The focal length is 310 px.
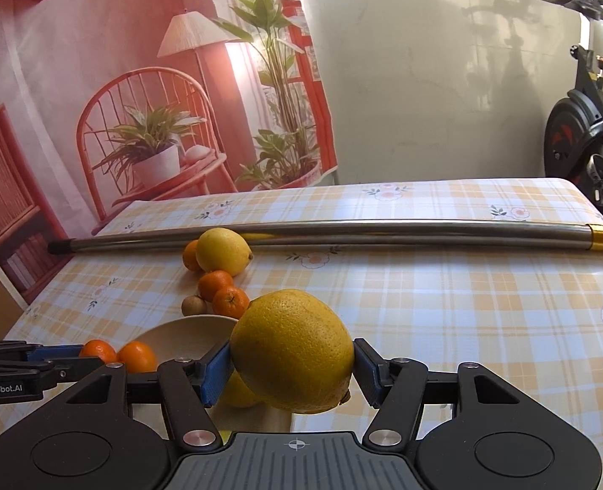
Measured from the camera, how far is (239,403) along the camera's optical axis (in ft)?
0.637

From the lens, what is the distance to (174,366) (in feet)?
0.285

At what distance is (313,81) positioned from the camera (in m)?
1.092

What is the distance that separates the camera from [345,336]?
12.1 cm

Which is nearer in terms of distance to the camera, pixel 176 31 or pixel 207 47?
pixel 176 31

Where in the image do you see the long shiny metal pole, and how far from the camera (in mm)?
(392, 230), 326 mm

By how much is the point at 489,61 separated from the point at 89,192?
150.1 cm

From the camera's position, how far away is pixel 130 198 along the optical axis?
77.0 centimetres

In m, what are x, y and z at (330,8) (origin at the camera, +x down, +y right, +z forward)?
(-0.979, 0.125, 1.029)

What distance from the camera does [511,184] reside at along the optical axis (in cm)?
40.2

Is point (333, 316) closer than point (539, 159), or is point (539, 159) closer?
point (333, 316)

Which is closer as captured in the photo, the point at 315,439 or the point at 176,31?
the point at 315,439

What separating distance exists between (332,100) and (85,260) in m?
1.090

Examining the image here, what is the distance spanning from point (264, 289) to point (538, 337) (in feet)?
0.881

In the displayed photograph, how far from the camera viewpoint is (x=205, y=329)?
26.5cm

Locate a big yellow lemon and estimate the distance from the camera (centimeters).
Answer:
[292, 349], 11.0 centimeters

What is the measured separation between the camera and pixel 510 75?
38.64 inches

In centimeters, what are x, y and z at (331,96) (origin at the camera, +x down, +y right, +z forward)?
(-61.6, 12.7, 120.2)

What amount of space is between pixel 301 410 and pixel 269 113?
1.034m
